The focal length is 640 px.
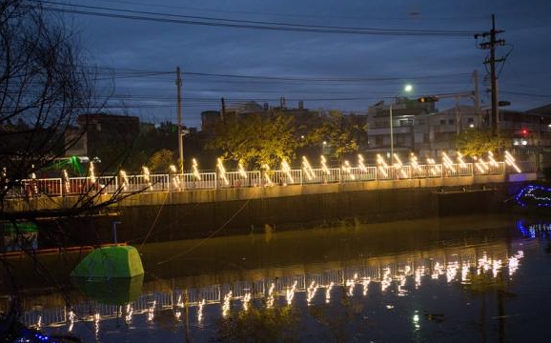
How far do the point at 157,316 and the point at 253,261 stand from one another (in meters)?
8.34

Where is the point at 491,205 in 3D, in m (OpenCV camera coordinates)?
(13.35, 2.09, 39.37)

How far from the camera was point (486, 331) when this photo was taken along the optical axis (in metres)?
11.9

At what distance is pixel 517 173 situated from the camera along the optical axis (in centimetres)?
4029

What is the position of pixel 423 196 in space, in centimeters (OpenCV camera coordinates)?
(860, 147, 3691)

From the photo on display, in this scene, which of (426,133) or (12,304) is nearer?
(12,304)

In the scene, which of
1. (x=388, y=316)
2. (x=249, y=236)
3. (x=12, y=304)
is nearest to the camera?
(x=12, y=304)

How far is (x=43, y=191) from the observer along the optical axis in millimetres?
6341

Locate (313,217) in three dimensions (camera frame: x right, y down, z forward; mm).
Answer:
(1945, 2389, 32846)

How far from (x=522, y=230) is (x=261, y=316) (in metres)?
20.7

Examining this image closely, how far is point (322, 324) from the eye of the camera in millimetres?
12761

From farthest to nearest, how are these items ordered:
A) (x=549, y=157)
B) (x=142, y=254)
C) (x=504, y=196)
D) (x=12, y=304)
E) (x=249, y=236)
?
(x=549, y=157), (x=504, y=196), (x=249, y=236), (x=142, y=254), (x=12, y=304)

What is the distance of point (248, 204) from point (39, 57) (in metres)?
25.1

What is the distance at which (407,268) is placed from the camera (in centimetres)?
1968

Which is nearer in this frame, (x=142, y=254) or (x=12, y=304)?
(x=12, y=304)

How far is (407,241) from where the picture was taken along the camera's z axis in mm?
26688

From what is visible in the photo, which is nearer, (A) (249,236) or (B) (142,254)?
(B) (142,254)

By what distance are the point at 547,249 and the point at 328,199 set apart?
40.7 feet

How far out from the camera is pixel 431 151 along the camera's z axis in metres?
74.2

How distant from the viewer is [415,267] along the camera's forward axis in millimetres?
19839

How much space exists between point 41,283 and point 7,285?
94 cm

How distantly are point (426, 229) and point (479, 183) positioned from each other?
9.03 meters

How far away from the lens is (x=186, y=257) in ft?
76.8
